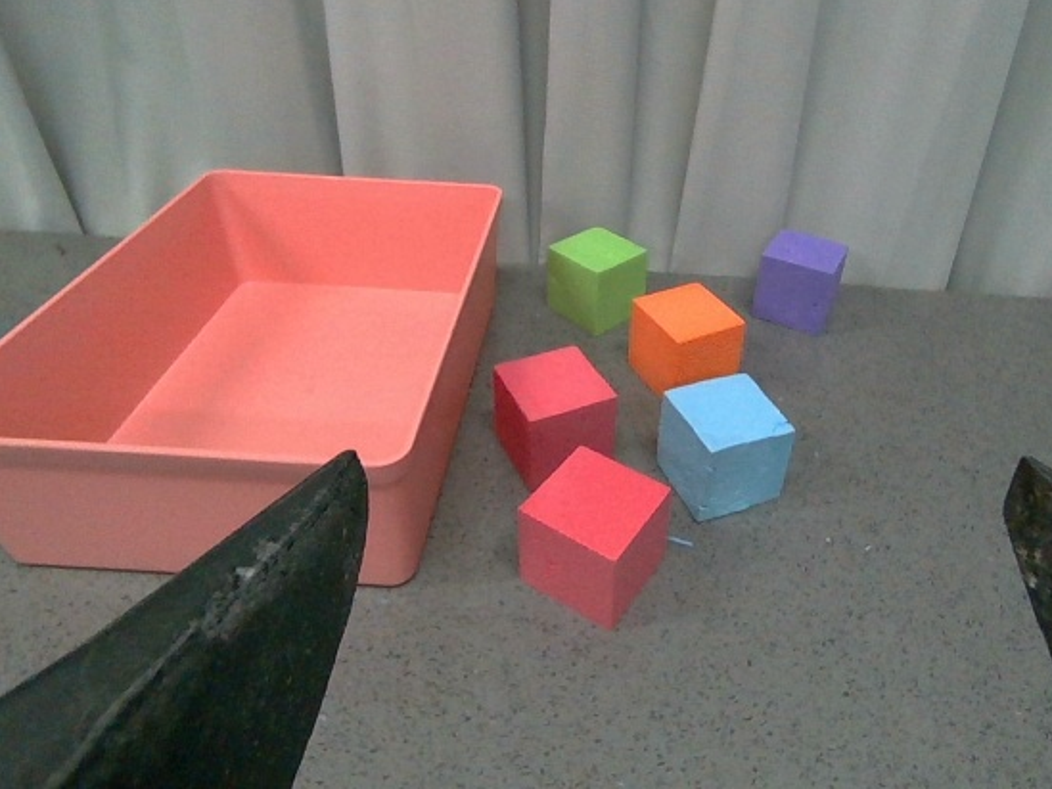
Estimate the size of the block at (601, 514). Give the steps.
Actual size ≈ 7.9 cm
Edges: (554, 596), (629, 467)
Size in the image = √((629 - 554)² + (596 - 467)²) = 149 px
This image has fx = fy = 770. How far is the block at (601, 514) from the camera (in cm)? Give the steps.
Depth = focal length · actual size / size in the image = 770 · 7.9 / 149 = 40.8 cm
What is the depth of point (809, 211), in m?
0.709
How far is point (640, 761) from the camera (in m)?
0.345
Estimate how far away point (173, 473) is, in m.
0.359
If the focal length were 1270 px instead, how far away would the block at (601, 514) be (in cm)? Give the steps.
Depth = focal length · actual size / size in the image = 1270 · 7.9 / 149 = 67.3 cm
